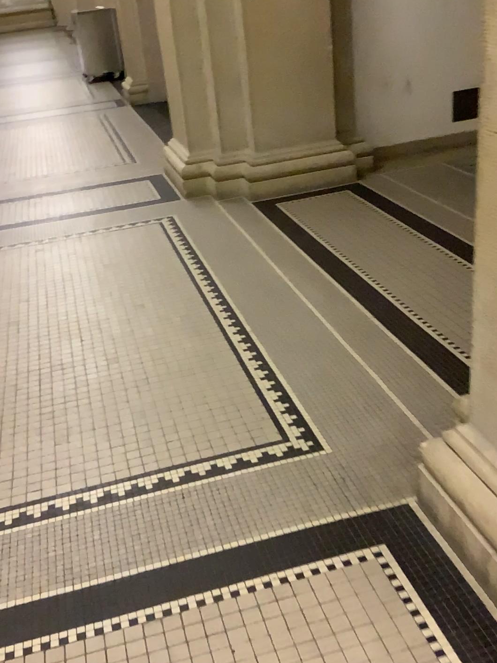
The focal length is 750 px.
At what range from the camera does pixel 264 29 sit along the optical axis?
4.44m

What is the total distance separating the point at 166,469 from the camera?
2242 mm

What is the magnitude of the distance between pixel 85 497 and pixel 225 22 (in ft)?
11.0

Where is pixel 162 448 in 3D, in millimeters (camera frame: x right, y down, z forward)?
(-270, 366, 2349)

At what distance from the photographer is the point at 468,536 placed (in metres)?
1.74

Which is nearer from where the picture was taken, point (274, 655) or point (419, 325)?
point (274, 655)

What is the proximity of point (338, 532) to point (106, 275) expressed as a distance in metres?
2.24

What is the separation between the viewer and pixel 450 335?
280 centimetres

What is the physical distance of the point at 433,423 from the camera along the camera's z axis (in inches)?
91.7

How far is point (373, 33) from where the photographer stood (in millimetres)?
4825

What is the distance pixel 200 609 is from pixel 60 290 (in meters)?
2.28

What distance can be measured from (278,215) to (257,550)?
109 inches

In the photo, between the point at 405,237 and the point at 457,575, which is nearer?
the point at 457,575

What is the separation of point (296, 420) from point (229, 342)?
2.12ft

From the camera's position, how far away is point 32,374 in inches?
114

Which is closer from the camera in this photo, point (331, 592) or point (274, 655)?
point (274, 655)

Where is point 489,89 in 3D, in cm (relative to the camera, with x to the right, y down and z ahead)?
(44, -44, 138)

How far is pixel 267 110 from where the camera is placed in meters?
4.68

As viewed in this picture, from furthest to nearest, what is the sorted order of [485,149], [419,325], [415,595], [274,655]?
1. [419,325]
2. [415,595]
3. [274,655]
4. [485,149]

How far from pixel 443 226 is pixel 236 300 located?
4.17 feet

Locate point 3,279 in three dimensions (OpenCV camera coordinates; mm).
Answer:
(-1283, -273, 3909)

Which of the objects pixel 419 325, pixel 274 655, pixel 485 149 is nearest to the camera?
pixel 485 149

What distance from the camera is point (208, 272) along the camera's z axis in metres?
3.68
